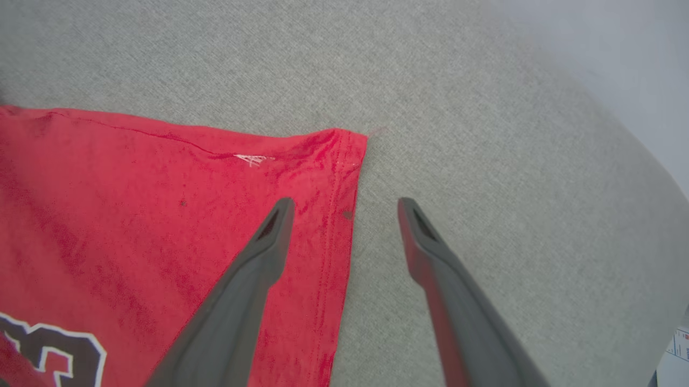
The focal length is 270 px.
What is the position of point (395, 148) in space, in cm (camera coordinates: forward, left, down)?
(19.8, -4.0, -3.2)

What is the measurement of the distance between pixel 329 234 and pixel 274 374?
10.3cm

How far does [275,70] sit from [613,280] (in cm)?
33.9

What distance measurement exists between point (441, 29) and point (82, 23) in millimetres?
276

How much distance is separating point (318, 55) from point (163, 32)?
4.45 inches

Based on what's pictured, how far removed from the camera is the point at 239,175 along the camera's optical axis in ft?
0.596

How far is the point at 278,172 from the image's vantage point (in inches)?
7.25

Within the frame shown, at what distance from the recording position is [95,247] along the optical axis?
17.0 centimetres

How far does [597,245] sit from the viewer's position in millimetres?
222

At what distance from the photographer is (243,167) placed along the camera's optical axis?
0.597 ft

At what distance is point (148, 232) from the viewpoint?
17.4 cm

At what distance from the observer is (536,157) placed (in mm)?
218

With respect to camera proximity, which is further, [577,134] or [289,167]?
[577,134]

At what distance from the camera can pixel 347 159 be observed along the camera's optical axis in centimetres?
18.8

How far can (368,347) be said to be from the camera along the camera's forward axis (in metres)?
0.189

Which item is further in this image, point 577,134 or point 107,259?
point 577,134

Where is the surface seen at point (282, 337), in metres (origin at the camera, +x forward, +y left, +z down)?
(0.180, 0.042, 0.102)

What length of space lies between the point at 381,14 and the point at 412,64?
49 mm

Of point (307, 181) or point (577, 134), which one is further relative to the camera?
point (577, 134)

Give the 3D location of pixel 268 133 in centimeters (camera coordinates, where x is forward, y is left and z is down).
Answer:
(18.7, 5.3, -4.1)

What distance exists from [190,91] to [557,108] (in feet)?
0.997
